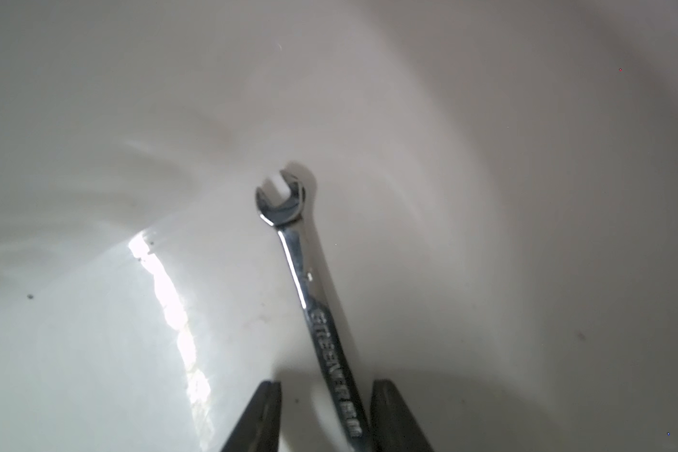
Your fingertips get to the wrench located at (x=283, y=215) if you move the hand 0.010 m to the left, 0.047 m up and 0.019 m forward.
